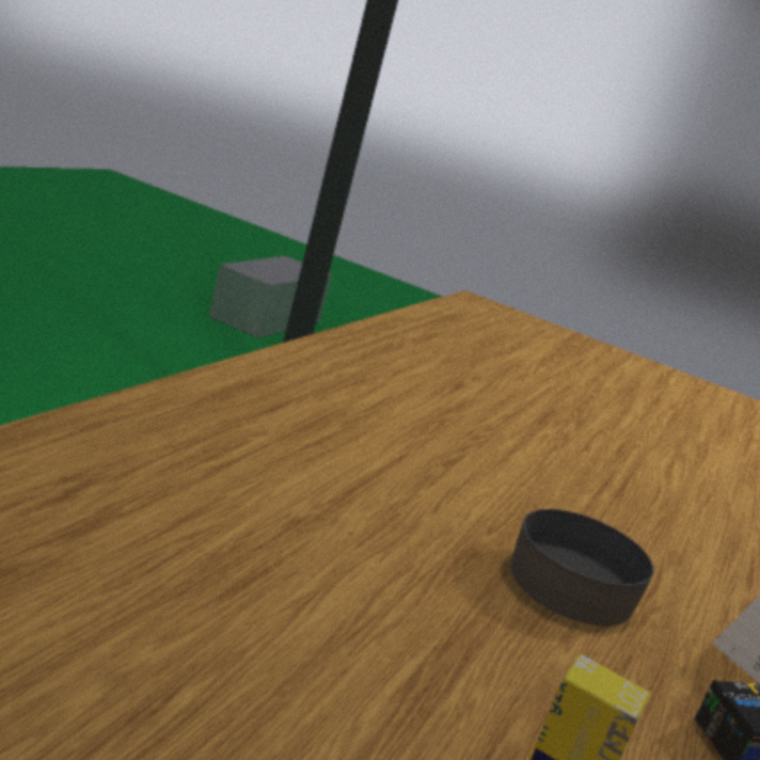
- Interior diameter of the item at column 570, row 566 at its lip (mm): 101
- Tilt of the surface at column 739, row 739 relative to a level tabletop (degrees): 90
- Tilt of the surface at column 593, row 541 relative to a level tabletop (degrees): 86
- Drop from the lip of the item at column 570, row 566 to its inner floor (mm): 31
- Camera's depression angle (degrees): 19
